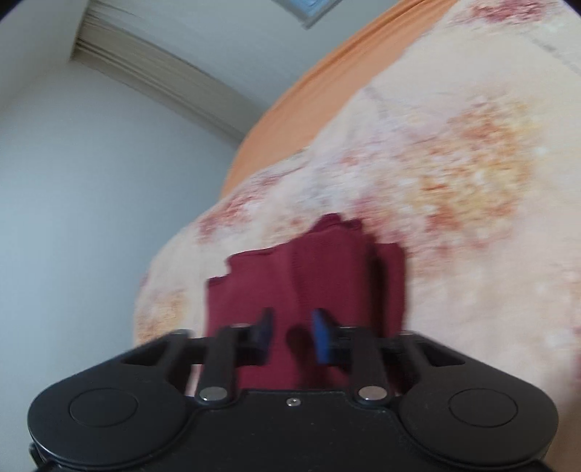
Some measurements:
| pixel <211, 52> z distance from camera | 168.6 cm. |
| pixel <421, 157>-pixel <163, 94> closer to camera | Pixel <421, 157>. |
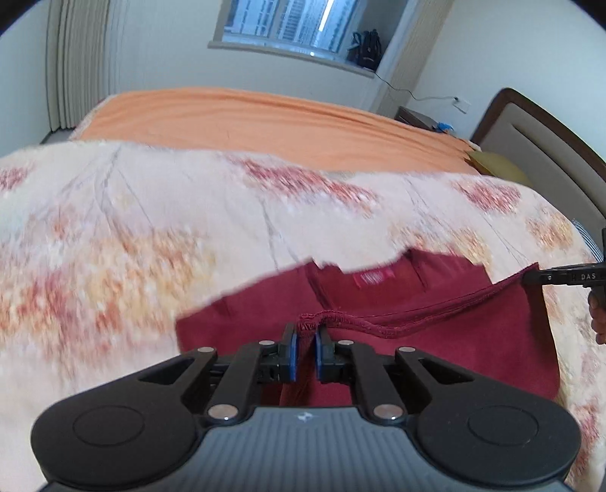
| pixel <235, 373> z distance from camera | 7.7 cm. |
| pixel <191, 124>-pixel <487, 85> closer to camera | Pixel <191, 124>. |
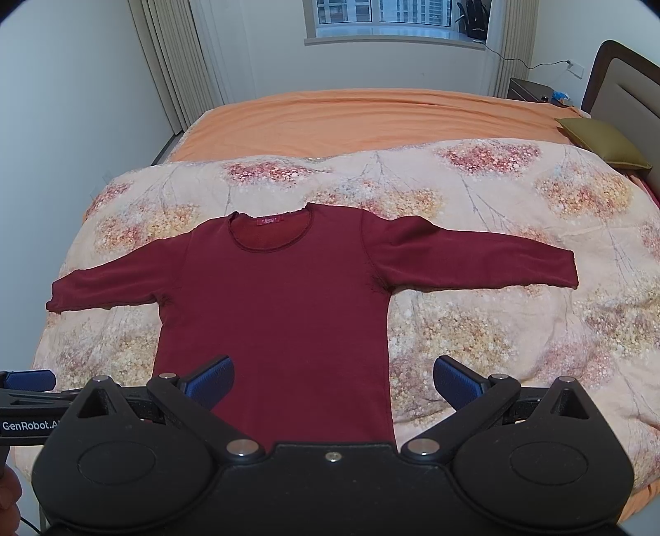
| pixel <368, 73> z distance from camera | 204.4 cm. |
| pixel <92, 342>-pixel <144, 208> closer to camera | Pixel <92, 342>. |
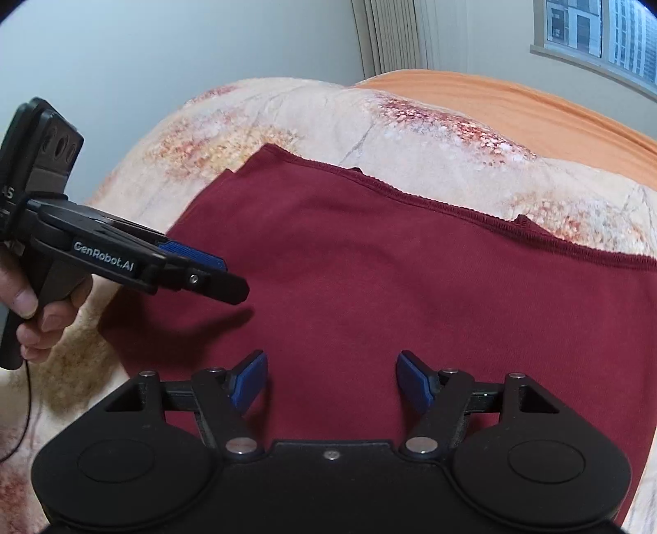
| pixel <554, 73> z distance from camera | 122.6 cm. |
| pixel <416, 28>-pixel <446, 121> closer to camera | Pixel <446, 121>. |
